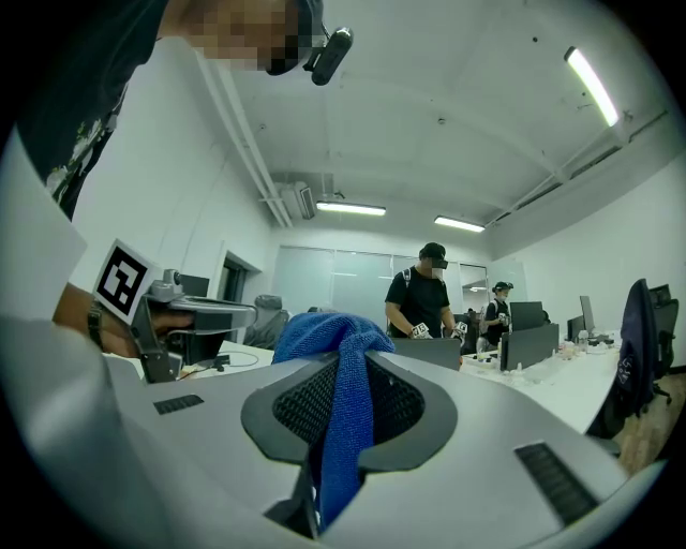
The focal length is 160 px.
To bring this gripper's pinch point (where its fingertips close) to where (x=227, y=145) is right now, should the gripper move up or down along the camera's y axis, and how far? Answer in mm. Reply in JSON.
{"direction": "up", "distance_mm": 1641}

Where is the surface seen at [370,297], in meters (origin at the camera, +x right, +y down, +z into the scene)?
(0.356, 0.443, 2.940)

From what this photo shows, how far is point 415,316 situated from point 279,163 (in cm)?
306.8

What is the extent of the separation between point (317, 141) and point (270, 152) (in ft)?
2.715

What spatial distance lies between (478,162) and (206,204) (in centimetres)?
382.4

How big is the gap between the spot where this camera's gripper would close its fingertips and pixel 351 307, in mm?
2836

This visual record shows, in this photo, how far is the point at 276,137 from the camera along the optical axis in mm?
1865

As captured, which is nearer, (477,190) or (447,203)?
(477,190)

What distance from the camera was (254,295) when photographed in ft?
9.164

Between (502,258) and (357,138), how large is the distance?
3.830 meters

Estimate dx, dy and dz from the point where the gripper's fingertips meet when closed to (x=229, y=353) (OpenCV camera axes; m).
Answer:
(-0.779, 0.466, 0.739)

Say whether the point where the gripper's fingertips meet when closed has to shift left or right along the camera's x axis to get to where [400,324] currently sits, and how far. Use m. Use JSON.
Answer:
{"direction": "right", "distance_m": 0.366}

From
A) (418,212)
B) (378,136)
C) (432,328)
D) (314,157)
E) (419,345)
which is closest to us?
(419,345)

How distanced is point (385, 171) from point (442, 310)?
230.9 cm

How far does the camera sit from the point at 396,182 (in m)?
2.745

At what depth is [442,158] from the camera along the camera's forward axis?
203.2 cm

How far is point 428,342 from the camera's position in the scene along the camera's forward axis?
2.110 ft

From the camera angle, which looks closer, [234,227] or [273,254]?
[234,227]

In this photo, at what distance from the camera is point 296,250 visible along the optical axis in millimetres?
3038

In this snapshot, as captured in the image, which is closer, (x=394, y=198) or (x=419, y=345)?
(x=419, y=345)

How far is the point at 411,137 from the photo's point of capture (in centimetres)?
180.8

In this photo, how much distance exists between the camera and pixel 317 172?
2471mm

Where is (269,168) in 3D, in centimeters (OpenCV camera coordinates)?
(-146.6, -188.6, 244.3)

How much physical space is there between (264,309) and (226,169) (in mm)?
1793

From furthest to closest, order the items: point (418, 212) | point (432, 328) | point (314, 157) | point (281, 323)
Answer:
point (418, 212) > point (314, 157) > point (281, 323) > point (432, 328)

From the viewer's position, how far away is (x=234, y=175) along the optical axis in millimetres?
1696

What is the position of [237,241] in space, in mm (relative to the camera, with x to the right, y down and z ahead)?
(-1657, -463, 2061)
